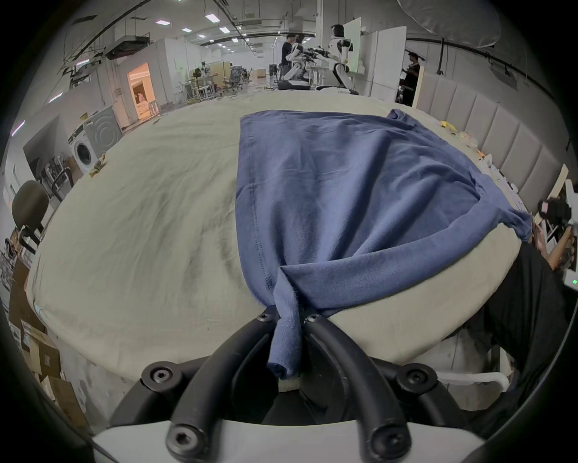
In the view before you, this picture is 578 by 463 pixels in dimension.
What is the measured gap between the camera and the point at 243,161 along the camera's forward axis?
0.210 meters

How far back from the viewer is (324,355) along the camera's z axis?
64 mm

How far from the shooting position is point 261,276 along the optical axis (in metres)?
0.120

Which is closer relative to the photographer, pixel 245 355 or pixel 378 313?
pixel 245 355

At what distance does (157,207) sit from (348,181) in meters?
0.227

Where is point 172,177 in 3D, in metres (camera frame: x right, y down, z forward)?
(-0.170, -0.080, 0.204)

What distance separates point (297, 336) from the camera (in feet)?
0.255

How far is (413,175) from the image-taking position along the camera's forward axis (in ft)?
0.618

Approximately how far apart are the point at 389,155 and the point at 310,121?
0.174m

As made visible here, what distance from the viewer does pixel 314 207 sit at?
0.520ft

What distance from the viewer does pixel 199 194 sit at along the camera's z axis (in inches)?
6.98

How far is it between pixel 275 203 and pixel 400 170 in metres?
0.184

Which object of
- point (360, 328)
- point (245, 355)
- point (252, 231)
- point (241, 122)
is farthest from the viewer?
point (241, 122)

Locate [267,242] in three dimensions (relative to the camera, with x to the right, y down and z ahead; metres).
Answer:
(-0.017, 0.008, 0.135)

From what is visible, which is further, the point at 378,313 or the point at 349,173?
the point at 349,173

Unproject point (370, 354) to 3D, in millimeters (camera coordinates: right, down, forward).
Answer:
(55, 82, 87)

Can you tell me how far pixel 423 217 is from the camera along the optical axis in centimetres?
15.5

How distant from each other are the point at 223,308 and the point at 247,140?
0.249 meters

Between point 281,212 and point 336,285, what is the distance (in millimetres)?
80

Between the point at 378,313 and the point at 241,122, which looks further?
the point at 241,122

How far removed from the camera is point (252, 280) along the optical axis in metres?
0.120

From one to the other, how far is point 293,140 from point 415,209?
0.195 m

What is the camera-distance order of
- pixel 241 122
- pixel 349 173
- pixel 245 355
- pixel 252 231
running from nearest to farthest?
pixel 245 355
pixel 252 231
pixel 349 173
pixel 241 122
